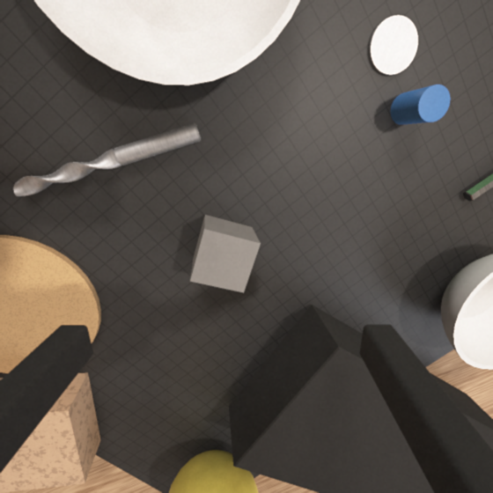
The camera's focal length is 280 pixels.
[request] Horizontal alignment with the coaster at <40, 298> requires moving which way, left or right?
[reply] Left
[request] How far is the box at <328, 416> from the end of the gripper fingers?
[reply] 10.8 centimetres
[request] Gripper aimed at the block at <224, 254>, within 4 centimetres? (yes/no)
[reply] Yes
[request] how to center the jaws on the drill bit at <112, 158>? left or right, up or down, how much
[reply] Left 5.8 centimetres, up 6.2 centimetres
